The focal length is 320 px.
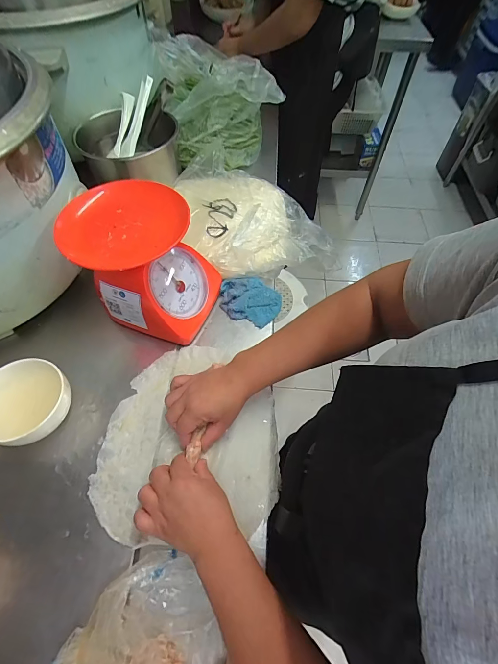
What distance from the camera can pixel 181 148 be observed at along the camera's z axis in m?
0.718

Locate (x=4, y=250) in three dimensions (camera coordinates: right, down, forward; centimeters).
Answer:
(-30.1, -10.0, 40.1)

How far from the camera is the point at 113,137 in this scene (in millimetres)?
678

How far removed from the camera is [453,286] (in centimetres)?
25.3

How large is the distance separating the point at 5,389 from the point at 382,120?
1.888m

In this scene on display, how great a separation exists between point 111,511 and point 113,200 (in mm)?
395

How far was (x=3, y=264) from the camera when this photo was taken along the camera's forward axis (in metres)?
0.407

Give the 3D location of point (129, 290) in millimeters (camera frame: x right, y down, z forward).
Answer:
(-166, -57, 450)

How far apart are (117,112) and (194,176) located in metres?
0.202

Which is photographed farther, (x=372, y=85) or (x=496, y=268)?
(x=372, y=85)

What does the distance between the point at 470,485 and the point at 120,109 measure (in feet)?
2.711

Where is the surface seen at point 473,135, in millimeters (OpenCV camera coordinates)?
(1281, -1116, 1868)

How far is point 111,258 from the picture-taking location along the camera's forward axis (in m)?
0.402

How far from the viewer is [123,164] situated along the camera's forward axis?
0.593 metres

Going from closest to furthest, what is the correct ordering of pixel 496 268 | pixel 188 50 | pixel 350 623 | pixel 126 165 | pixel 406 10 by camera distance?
pixel 350 623
pixel 496 268
pixel 126 165
pixel 188 50
pixel 406 10

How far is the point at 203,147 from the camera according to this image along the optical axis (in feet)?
2.336

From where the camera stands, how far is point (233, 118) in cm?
73.0

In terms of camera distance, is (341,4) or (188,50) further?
(341,4)

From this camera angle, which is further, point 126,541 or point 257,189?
point 257,189

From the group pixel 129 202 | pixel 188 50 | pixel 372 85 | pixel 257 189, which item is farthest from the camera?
pixel 372 85

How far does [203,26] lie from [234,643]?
1.869 metres

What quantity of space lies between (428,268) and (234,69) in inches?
24.99

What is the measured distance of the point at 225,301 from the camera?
532 mm
